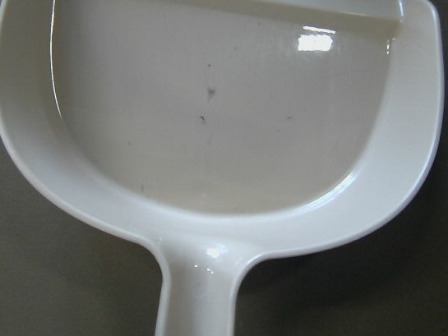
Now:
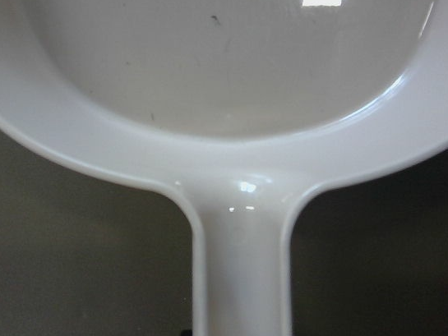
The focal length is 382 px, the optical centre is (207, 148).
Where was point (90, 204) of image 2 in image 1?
[85, 247]
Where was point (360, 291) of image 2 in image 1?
[342, 323]
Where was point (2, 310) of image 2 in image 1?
out of view
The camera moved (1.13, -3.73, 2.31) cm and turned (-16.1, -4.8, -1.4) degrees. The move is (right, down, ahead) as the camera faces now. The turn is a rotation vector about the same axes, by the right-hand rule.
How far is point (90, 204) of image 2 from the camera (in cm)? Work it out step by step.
Same point in image 1: (85, 247)
Lens distortion: small
Corrected for the turn = (85, 247) rotated by (16.1, 4.8, 1.4) degrees = (122, 134)
Shift in y = 134 - 204 = -70 px
Pixels from centre = 134 - 148 = -14 px
Depth = (focal length · move down - pixels from centre · move ahead) / shift = (382 · (-3.73) - (-14) · 2.31) / (-70) = (-1424.86 - (-32.34)) / (-70) = -1392.52 / (-70) = 19.9 cm
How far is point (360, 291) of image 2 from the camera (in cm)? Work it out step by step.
Same point in image 1: (342, 323)
Lens distortion: small
Corrected for the turn = (342, 323) rotated by (16.1, 4.8, 1.4) degrees = (363, 212)
Shift in y = 212 - 291 = -79 px
Pixels from centre = 212 - 148 = 64 px
Depth = (focal length · move down - pixels from centre · move ahead) / shift = (382 · (-3.73) - 64 · 2.31) / (-79) = (-1424.86 - 147.84) / (-79) = -1572.7 / (-79) = 19.9 cm
